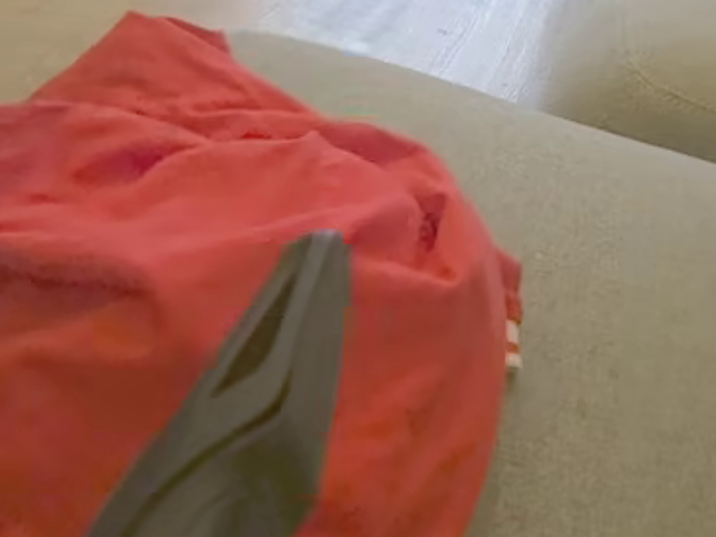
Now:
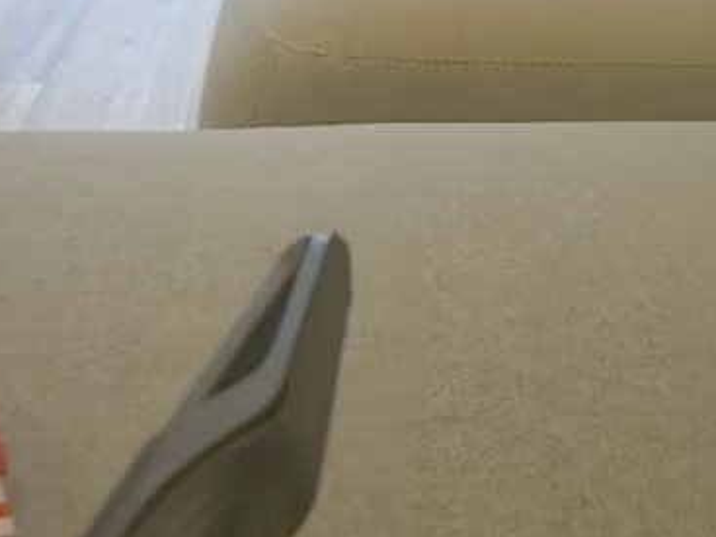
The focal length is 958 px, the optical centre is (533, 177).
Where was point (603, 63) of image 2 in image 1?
out of view
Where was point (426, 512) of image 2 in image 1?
out of view
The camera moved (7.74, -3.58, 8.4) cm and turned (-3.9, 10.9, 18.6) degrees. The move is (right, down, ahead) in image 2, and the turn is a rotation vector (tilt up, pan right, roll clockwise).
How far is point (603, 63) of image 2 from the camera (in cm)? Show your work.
Same point in image 1: out of view, so can't triangulate
Depth ≈ 64.3 cm
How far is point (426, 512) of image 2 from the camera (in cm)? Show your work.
Same point in image 1: out of view, so can't triangulate
Depth ≈ 24.2 cm
